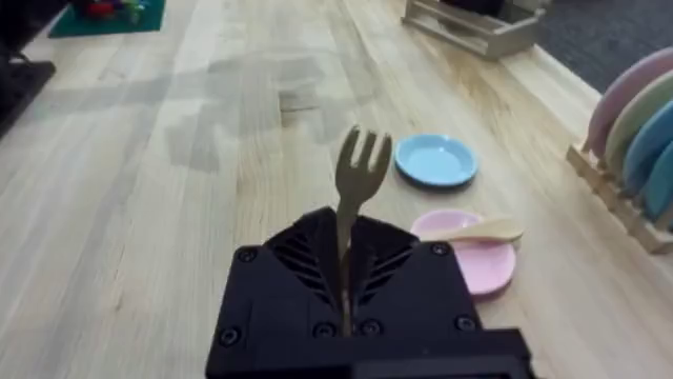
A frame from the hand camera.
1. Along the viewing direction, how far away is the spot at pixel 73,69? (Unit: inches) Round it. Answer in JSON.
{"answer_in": 20}
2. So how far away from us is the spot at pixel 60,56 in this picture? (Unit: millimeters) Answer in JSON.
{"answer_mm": 532}
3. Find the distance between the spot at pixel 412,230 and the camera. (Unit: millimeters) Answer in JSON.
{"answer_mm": 300}
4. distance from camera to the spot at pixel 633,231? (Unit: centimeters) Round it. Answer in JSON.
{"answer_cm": 32}
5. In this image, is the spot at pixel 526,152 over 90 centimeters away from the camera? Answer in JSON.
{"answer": false}
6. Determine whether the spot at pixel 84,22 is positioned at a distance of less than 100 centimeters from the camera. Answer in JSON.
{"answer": true}
